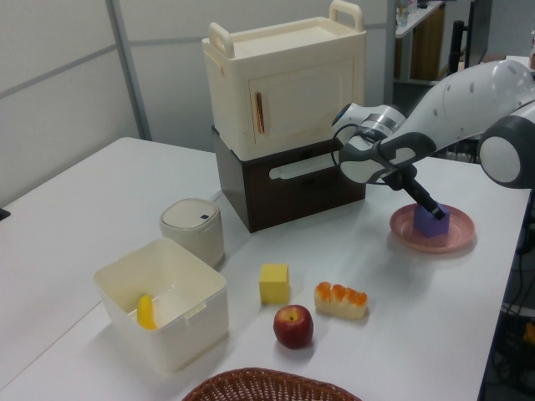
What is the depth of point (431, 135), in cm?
87.7
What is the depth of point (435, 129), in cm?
86.7
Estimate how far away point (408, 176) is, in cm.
118.3
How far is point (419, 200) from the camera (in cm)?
116.9
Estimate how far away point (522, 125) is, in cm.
68.8
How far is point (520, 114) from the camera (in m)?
0.711
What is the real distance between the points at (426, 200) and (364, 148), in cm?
24.9
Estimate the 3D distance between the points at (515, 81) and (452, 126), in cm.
12.1
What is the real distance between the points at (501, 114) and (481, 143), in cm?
7.1
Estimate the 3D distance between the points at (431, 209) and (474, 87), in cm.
44.9
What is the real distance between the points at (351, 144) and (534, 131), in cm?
41.8
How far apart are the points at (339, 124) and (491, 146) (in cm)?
46.3
